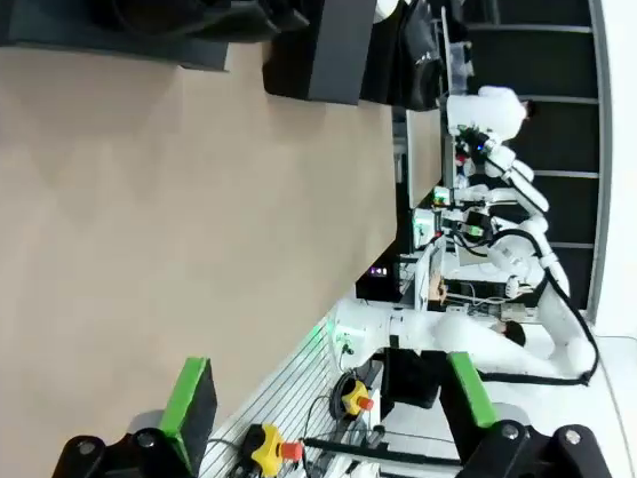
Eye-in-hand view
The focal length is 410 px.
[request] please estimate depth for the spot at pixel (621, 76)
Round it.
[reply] 326 centimetres
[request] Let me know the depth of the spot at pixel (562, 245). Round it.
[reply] 435 centimetres
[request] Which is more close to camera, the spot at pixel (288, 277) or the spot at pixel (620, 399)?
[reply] the spot at pixel (288, 277)
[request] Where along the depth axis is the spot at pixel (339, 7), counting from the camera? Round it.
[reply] 51 centimetres
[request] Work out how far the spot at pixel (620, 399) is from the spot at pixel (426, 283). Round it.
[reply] 243 centimetres
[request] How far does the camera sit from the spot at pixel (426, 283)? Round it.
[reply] 234 centimetres
